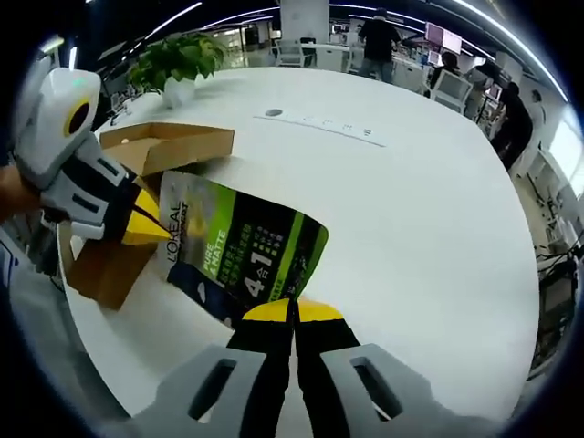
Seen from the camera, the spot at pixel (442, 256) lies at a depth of 17.8 cm.
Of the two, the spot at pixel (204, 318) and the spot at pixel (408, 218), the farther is the spot at pixel (408, 218).
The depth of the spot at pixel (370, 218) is 21.6 cm.
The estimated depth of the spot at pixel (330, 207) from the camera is 22.8 cm.
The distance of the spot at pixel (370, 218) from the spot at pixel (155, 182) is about 25.7 cm.
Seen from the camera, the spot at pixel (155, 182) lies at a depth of 17.8 cm.
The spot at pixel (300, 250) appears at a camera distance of 12.2 cm.
